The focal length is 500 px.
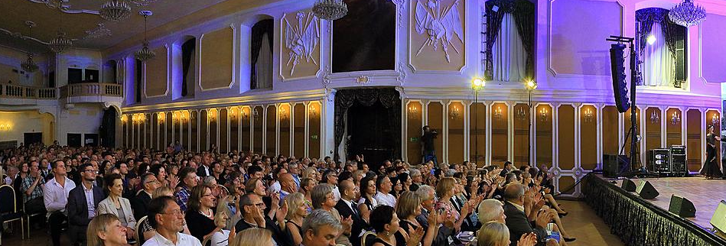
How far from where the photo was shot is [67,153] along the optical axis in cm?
1202

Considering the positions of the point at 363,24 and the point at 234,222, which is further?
the point at 363,24

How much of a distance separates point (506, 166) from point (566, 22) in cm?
479

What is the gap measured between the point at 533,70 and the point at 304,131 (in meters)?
6.19

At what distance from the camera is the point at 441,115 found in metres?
12.6

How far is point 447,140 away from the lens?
41.6 feet

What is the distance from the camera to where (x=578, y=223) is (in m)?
8.67

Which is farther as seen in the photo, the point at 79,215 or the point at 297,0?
the point at 297,0

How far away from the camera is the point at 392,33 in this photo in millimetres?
12815

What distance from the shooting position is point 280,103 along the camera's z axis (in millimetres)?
14298

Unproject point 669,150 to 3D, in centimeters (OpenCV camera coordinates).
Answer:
(751, 67, 1228)

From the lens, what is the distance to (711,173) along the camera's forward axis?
451 inches

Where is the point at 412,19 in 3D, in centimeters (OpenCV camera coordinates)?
(124, -258, 1269)

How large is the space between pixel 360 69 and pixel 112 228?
1107 centimetres

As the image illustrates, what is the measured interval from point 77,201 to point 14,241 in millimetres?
2060

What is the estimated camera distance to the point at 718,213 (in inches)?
167

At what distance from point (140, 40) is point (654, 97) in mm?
17910

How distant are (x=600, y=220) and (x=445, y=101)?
4798mm

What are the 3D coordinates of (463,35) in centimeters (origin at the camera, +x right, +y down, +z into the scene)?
(250, -216, 1255)

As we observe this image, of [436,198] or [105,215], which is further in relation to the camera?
[436,198]

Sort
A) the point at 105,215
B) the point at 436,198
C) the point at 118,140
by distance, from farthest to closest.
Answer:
the point at 118,140 > the point at 436,198 > the point at 105,215

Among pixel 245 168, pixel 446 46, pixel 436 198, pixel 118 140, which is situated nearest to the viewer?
pixel 436 198

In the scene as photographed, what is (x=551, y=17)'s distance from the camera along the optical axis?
1259 cm
